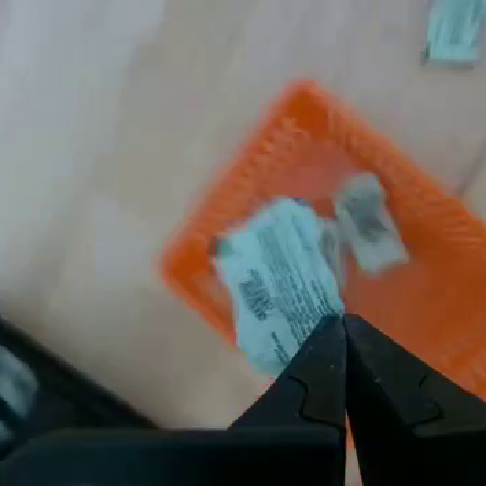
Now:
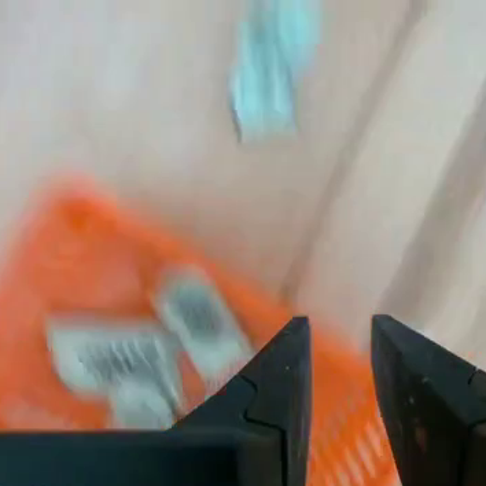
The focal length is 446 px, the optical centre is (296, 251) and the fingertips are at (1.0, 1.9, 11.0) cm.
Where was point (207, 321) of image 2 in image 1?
[373, 223]
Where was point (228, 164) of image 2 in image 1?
[416, 90]
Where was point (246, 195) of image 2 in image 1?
[426, 119]
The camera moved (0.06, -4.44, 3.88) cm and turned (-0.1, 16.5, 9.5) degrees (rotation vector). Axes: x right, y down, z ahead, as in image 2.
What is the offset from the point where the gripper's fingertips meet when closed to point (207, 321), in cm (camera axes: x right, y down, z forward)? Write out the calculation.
Same point in image 1: (373, 223)
Lens distortion: small
Corrected for the turn = (373, 223) rotated by (0.1, -16.5, -9.5) degrees = (238, 221)
Shift in y = 221 - 321 = -100 px
Pixels from centre = 221 - 251 = -30 px
Depth = (focal length * move down - pixels from centre * move ahead) / shift = (446 * (-4.44) - (-30) * 3.88) / (-100) = (-1980.24 - (-116.4)) / (-100) = -1863.84 / (-100) = 18.6 cm
Right of the camera = (x - centre x) * depth / focal length = (207 - 296) * 18.6 / 446 = -3.7 cm
Down from the camera = (y - centre y) * depth / focal length = (321 - 251) * 18.6 / 446 = 2.9 cm
From the fingertips = (right, down, depth) - fingertips = (-3.7, 2.9, 18.6) - (1.0, 1.9, 11.0) = (-4.7, 1.0, 7.6) cm
Would the fingertips close on that exact spot? no
